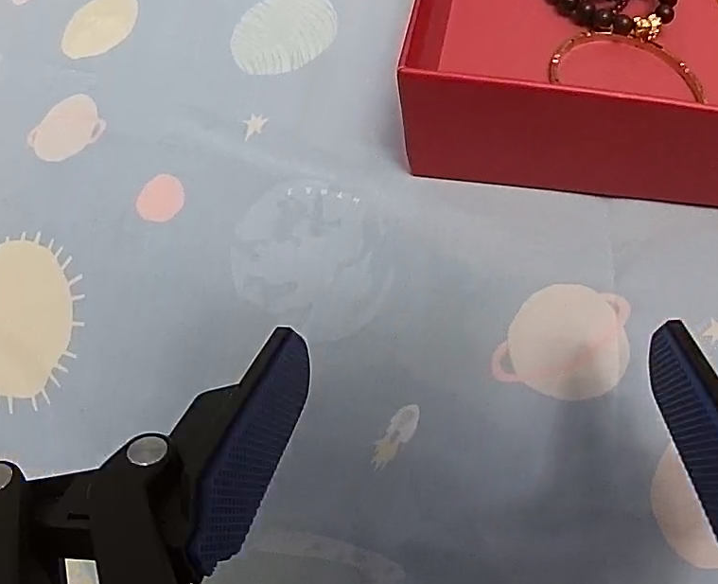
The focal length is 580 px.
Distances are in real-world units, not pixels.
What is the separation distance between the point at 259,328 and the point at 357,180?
58 mm

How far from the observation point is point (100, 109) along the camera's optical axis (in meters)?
0.224

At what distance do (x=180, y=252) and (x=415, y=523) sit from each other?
0.114 metres

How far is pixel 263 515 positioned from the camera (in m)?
0.161

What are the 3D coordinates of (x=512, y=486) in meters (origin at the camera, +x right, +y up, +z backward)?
(0.039, -0.055, -0.151)

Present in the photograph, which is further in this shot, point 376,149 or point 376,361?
point 376,149

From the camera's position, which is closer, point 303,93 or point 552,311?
point 552,311

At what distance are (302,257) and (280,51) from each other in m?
0.091

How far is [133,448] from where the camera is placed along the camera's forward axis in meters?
0.086

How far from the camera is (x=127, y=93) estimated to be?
22.5 cm

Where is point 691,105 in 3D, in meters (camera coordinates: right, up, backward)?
(0.083, 0.045, -0.123)

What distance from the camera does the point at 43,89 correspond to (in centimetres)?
23.6

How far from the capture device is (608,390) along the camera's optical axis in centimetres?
15.4

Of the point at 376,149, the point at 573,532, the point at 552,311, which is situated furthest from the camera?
the point at 376,149

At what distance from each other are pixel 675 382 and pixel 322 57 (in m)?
0.176

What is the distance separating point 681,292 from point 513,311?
0.053 m

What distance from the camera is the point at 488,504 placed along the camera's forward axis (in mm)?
150

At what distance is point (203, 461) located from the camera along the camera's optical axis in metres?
0.085

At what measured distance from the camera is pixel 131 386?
0.588ft

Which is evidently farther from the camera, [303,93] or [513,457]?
[303,93]

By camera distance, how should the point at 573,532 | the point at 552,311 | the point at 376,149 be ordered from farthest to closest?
the point at 376,149, the point at 552,311, the point at 573,532

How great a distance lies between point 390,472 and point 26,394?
0.130m

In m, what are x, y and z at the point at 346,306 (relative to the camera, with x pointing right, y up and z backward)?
(-0.004, -0.004, -0.177)
